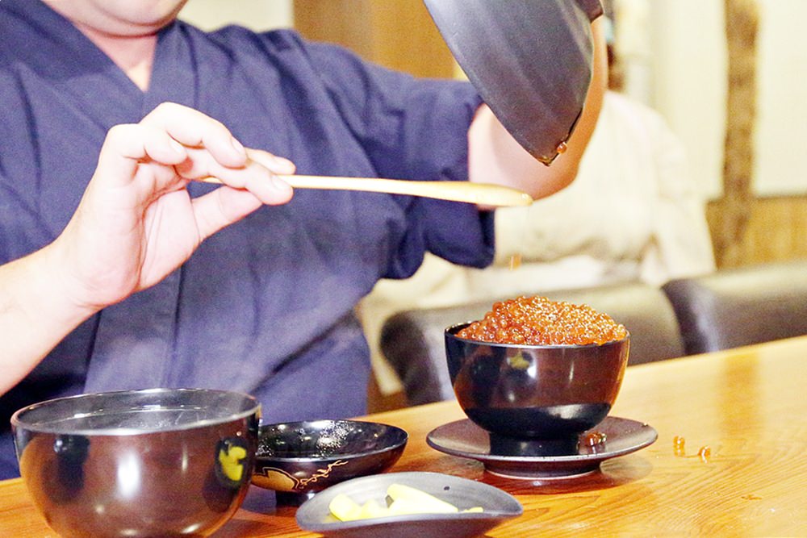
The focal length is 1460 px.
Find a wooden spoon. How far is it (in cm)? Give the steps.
Location: (415, 189)
Edges: (202, 179), (531, 198)
Span in pixels = sqrt((531 - 202)^2 + (198 - 179)^2) = 330 px
True span: about 20.8 cm
Depth = focal length * true span / span in pixels = 1460 * 20.8 / 330 = 92.0 cm
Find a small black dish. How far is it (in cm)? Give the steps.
Location: (542, 465)
Edges: (429, 445), (657, 437)
Span in pixels = sqrt((657 - 429)^2 + (445 - 437)^2) = 228 px
True span: about 13.9 cm
Depth = focal length * true span / span in pixels = 1460 * 13.9 / 228 = 89.0 cm
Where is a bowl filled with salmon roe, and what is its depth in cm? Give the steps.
Location: (537, 369)
Edges: (450, 373), (626, 362)
Span in pixels = sqrt((626 - 450)^2 + (373 - 362)^2) = 176 px
True span: about 10.6 cm
Depth = focal length * true span / span in pixels = 1460 * 10.6 / 176 = 87.9 cm
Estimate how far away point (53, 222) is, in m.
1.113
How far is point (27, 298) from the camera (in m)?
0.951
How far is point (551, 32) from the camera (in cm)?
79.0
